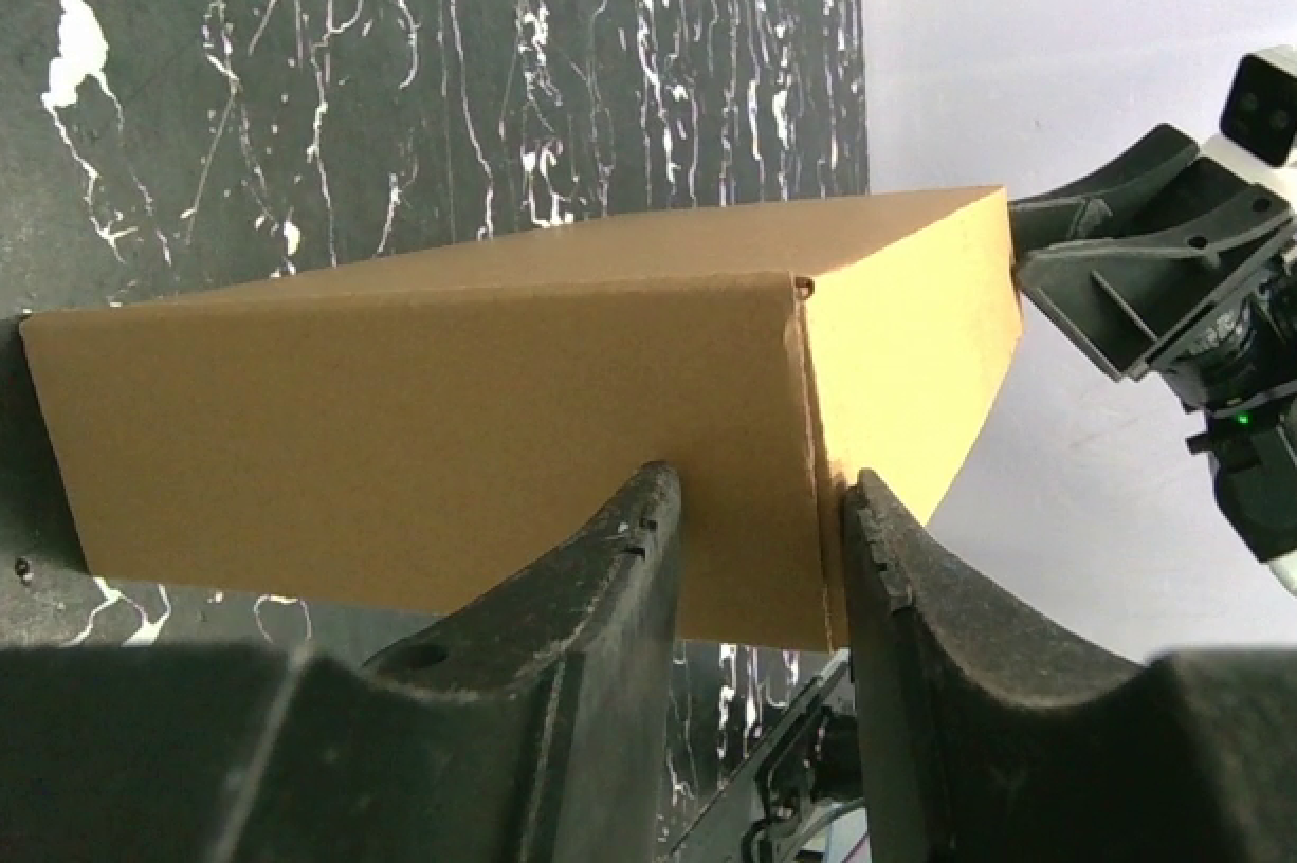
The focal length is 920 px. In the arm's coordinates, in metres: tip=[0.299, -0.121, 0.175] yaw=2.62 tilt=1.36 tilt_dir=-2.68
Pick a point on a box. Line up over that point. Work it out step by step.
Box: at (348, 430)
Going straight down, the gripper lands at: (83, 456)
Error right in the image ≈ -0.008 m (as if seen from straight overhead; perspective puts the point's pixel right of the landing spot)
Error up in the image ≈ 0.007 m
Image right, in the arm's axes = (cos(yaw), sin(yaw)) = (cos(2.62), sin(2.62)) = (-0.867, 0.498)
Image up, in the arm's axes = (-sin(yaw), cos(yaw)) = (-0.498, -0.867)
Move = error right × image right + error up × image up = -0.008 × (-0.867, 0.498) + 0.007 × (-0.498, -0.867) = (0.003, -0.010) m
New position = tip + move = (0.299, -0.121) + (0.003, -0.010) = (0.302, -0.131) m
Distance to move = √(0.003² + (-0.010)²) = 0.010 m
Lined up already (within 0.02 m)? 0.010 < 0.02, so yes
